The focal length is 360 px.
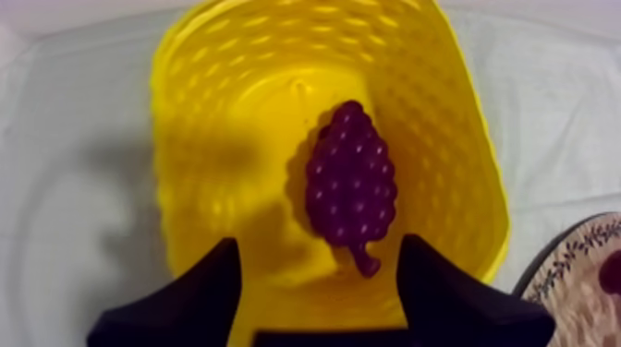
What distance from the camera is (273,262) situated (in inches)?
11.34

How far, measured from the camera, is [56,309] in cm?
27.7

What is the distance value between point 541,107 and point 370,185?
0.228 m

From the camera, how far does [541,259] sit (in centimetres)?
28.7

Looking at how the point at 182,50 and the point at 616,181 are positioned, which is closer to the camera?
the point at 182,50

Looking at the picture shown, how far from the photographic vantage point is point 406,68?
26.1 cm

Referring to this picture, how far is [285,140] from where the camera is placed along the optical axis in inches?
12.07

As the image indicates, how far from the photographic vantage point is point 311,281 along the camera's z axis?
0.934 ft

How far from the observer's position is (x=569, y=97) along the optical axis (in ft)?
1.050

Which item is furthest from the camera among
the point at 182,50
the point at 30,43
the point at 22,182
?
the point at 30,43

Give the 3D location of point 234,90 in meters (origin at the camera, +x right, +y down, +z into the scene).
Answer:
(-0.066, -0.074, 0.300)

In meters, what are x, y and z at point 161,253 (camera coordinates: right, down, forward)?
(-0.131, 0.068, 0.291)

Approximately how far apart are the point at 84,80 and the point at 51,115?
5.6 centimetres

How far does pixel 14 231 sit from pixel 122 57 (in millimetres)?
230

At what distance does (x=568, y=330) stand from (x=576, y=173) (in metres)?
0.167

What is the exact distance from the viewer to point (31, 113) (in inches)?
12.41

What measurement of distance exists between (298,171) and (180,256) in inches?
5.69

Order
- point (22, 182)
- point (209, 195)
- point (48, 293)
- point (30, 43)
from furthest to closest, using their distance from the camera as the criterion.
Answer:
point (30, 43)
point (22, 182)
point (48, 293)
point (209, 195)

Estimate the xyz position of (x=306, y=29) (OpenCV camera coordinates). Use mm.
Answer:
(-3, -117, 267)

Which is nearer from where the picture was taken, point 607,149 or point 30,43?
point 607,149

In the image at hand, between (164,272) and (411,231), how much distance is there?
21.1 cm

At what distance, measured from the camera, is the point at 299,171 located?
0.993ft
